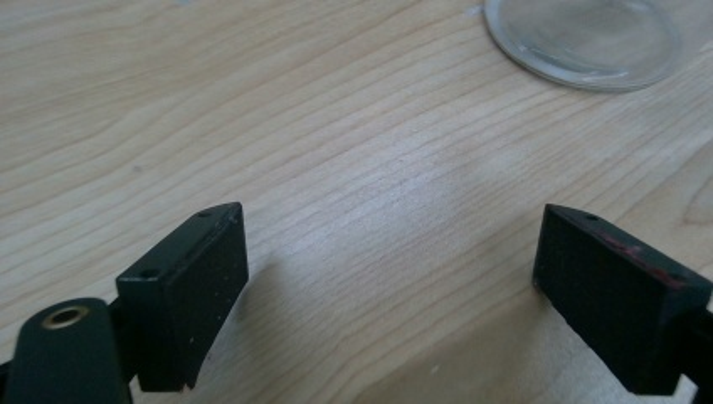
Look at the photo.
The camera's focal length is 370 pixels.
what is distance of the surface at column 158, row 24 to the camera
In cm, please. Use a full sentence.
From the lens, the surface at column 158, row 24 is about 15.4 cm away.
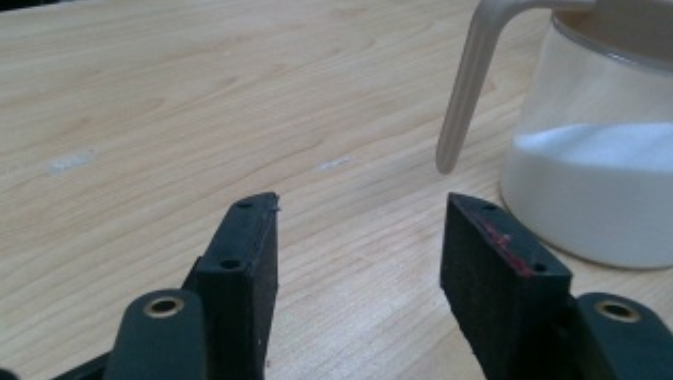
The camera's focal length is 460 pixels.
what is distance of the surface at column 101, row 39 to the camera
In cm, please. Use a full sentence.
From the lens, the surface at column 101, row 39 is about 34.1 cm away.
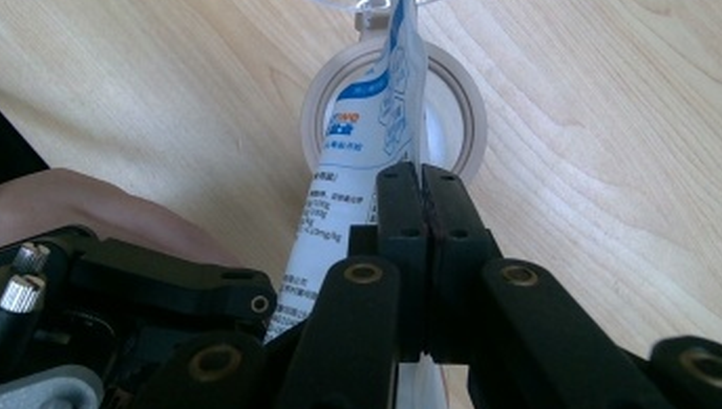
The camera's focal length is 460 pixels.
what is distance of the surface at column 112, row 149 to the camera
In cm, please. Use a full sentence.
From the lens, the surface at column 112, row 149 is about 27.5 cm away.
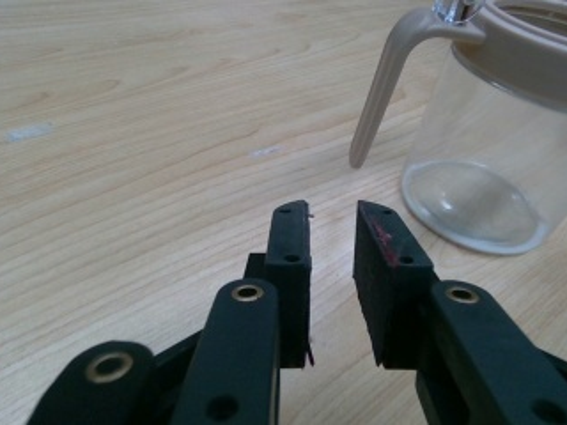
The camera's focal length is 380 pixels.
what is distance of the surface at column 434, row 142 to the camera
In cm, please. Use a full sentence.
From the lens, the surface at column 434, row 142 is about 16.8 cm away.
